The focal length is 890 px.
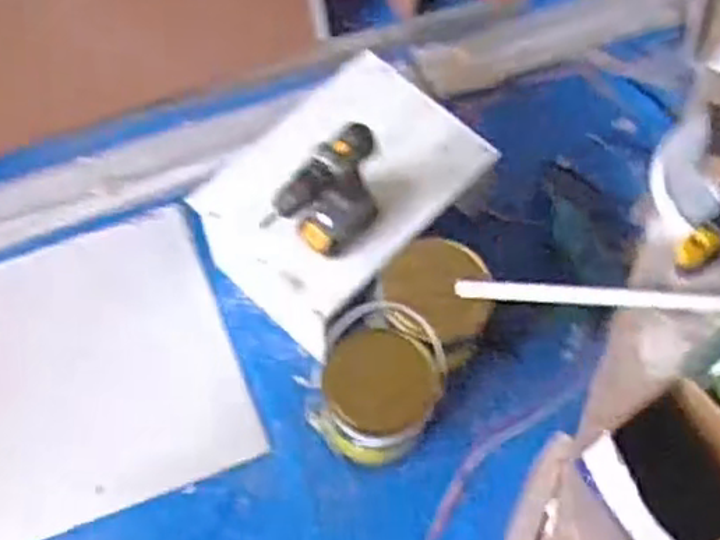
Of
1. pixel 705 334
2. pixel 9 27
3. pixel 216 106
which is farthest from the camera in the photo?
pixel 216 106

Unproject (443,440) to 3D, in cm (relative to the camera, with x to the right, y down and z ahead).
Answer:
(13.0, 26.6, 139.2)

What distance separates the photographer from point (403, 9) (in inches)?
64.78

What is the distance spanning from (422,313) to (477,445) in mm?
235

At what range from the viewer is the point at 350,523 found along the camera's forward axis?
1.368 metres

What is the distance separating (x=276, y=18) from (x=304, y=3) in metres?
0.058

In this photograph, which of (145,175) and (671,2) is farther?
(671,2)

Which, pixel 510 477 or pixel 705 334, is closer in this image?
pixel 705 334

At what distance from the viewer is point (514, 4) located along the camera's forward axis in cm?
170.8

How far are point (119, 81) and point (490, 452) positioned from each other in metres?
0.895

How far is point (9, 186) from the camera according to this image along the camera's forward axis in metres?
1.498

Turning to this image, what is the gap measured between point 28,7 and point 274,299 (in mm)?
639

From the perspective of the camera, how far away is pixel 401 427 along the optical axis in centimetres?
133.6

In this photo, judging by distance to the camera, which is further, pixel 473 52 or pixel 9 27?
pixel 473 52

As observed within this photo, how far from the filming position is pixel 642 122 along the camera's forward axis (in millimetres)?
1571

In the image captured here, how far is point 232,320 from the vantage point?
4.767ft

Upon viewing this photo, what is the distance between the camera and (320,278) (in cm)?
130.3

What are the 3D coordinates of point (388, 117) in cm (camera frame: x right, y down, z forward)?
(4.5, -24.3, 142.8)

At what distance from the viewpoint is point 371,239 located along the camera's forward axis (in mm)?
1311

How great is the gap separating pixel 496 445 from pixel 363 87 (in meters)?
0.602

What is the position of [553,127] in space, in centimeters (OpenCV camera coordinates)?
(34.9, -25.7, 162.8)

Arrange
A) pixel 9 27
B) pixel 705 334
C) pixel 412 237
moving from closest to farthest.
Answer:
pixel 705 334 < pixel 412 237 < pixel 9 27

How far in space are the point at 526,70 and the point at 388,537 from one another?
92.8 cm
